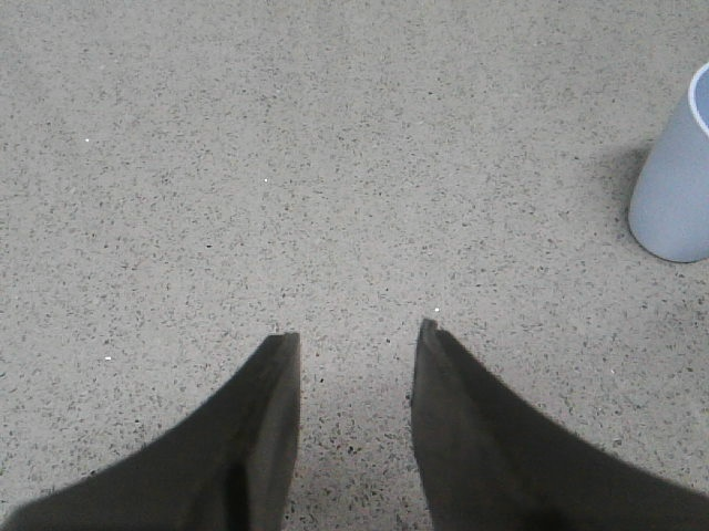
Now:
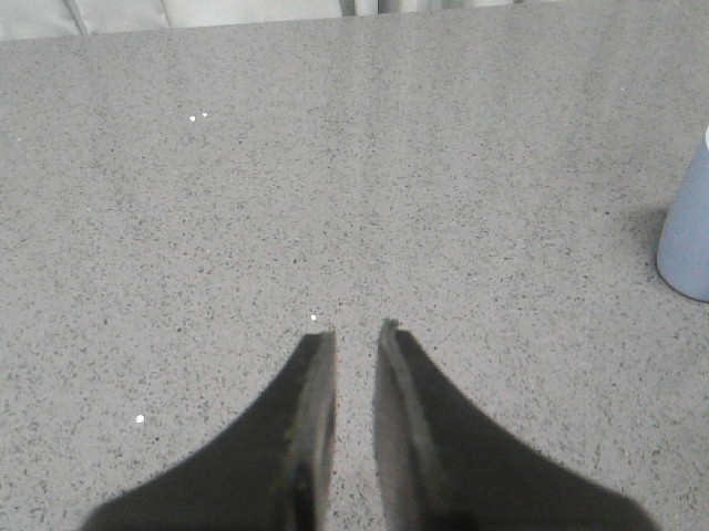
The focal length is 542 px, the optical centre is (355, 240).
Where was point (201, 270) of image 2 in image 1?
[125, 266]
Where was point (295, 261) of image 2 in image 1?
[231, 246]
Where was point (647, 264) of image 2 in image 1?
[617, 220]
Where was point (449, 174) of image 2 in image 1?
[401, 121]
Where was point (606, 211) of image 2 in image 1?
[575, 156]
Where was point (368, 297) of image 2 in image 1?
[314, 284]
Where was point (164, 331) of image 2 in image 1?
[90, 344]
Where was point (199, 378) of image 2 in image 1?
[133, 398]
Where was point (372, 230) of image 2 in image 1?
[317, 200]
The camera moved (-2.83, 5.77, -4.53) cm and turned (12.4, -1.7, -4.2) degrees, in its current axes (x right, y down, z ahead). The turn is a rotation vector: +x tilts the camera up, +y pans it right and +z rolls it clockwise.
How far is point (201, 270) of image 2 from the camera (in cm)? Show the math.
In image 1: (125, 266)
Lens distortion: small
Corrected for the turn = (125, 266) rotated by (-12.4, 1.7, 4.2) degrees = (131, 369)
Disparity in y = 369 − 270 = 99 px
Pixels from centre = 369 − 240 = 129 px
Depth = (focal length × move down − pixels from centre × move ahead) / disparity = (542 × 5.77 − 129 × (-4.53)) / 99 = (3127.34 − (-584.37)) / 99 = 3711.71 / 99 = 37.5 cm
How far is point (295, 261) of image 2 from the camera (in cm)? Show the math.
In image 1: (231, 246)
Lens distortion: small
Corrected for the turn = (231, 246) rotated by (-12.4, 1.7, 4.2) degrees = (241, 356)
Disparity in y = 356 − 261 = 95 px
Pixels from centre = 356 − 240 = 116 px
Depth = (focal length × move down − pixels from centre × move ahead) / disparity = (542 × 5.77 − 116 × (-4.53)) / 95 = (3127.34 − (-525.48)) / 95 = 3652.82 / 95 = 38.5 cm
